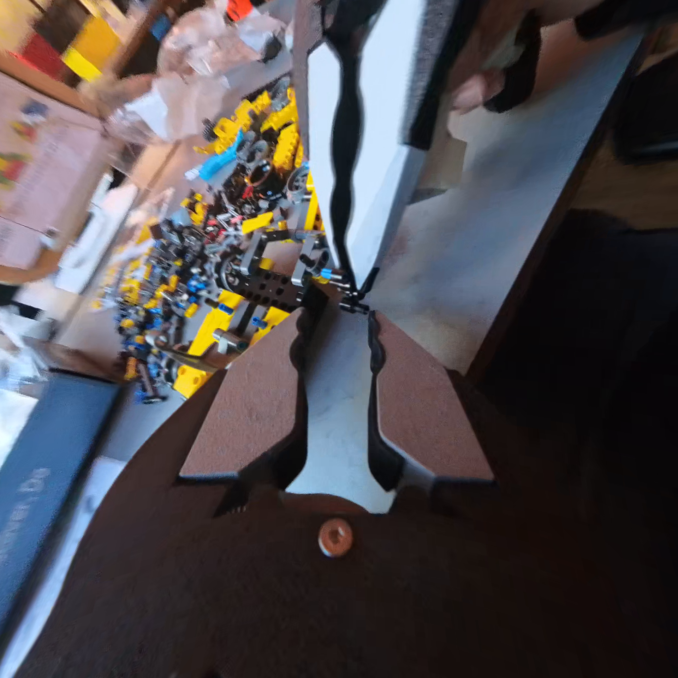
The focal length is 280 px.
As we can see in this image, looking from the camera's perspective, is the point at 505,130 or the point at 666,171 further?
the point at 666,171

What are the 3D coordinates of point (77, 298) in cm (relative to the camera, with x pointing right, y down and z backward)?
(-44.5, -6.8, -48.4)

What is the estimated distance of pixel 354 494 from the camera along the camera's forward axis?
5.62 inches

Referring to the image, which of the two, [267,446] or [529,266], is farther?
[529,266]

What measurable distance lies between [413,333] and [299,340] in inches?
2.92

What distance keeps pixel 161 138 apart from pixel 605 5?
0.471m

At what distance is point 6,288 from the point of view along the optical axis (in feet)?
4.309

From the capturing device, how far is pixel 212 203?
339mm

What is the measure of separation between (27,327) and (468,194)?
2.550 ft

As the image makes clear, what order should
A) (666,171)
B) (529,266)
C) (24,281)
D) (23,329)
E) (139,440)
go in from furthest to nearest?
(666,171) → (23,329) → (24,281) → (139,440) → (529,266)

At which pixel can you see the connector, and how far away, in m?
(352, 304), 0.150 m

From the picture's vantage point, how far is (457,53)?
3.41 inches

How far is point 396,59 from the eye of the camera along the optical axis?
0.094 meters

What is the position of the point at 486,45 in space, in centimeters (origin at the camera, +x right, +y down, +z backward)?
(5.3, -10.6, -10.3)

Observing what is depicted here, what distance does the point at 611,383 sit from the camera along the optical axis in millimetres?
169

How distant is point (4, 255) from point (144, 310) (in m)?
0.243

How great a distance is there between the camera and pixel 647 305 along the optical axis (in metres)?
0.174

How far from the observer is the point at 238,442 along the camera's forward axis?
70 millimetres

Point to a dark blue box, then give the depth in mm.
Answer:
(44, 477), 252 mm
